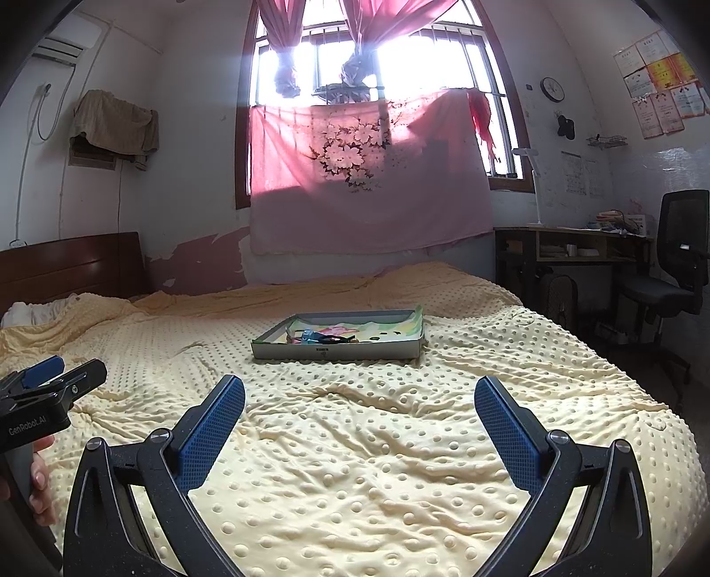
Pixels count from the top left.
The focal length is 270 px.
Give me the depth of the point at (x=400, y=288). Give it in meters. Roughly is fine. Approximately 1.1 metres.
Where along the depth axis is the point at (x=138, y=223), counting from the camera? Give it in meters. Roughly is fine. Approximately 1.5 metres.
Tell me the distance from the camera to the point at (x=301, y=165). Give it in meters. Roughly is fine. Approximately 1.4 metres.
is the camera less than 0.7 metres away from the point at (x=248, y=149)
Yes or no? No.
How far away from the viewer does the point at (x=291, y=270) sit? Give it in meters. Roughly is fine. Approximately 1.5 metres.
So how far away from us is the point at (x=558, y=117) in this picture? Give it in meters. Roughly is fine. Approximately 1.1 metres.
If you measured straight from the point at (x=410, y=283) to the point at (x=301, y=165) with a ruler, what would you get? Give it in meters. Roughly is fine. Approximately 0.9 metres.
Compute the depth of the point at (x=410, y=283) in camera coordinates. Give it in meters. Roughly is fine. Approximately 1.1 metres.
